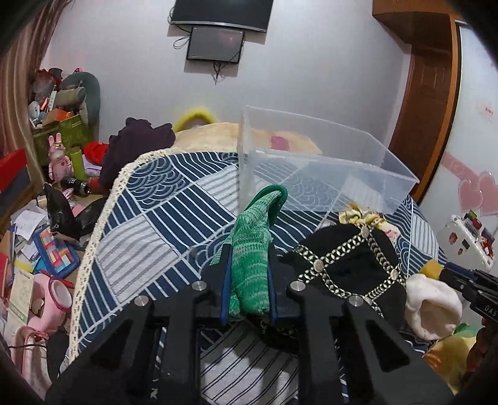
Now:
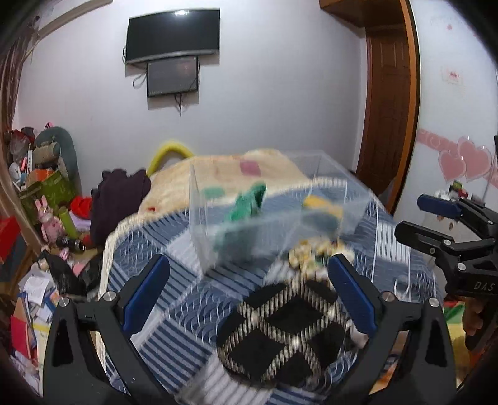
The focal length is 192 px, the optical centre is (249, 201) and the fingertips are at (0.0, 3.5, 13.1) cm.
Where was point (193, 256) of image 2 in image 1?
[229, 195]
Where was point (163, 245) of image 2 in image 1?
[194, 178]
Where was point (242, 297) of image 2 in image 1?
[292, 245]
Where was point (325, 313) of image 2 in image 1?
[390, 275]
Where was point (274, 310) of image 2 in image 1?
[340, 255]
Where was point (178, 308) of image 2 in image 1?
[201, 248]
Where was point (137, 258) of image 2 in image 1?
[157, 188]
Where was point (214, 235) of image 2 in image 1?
[271, 160]
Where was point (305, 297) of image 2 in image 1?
[372, 248]
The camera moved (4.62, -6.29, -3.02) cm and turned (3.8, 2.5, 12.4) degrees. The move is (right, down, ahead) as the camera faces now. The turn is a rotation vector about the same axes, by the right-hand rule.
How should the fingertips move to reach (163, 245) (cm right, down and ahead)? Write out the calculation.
Match in image 1: (194, 178)
Lens distortion: too large to triangulate
Depth ≈ 26.6 cm
Right of the camera ≈ -13.1 cm
Down from the camera ≈ 6.6 cm
From the fingertips = (right, down, depth) − fingertips = (-13.1, 6.6, 26.6) − (0.0, 3.5, 13.1) = (-13.1, 3.1, 13.5) cm
Between the fingers? no
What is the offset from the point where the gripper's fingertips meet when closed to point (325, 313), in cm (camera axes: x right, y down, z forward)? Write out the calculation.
Match in image 1: (390, 275)
Lens distortion: too large to triangulate
Depth ≈ 14.5 cm
Right of the camera ≈ 7.0 cm
Down from the camera ≈ 10.3 cm
From the fingertips = (right, down, depth) − fingertips = (7.0, 10.3, 14.5) − (0.0, 3.5, 13.1) = (7.0, 6.8, 1.4) cm
Between the fingers? no
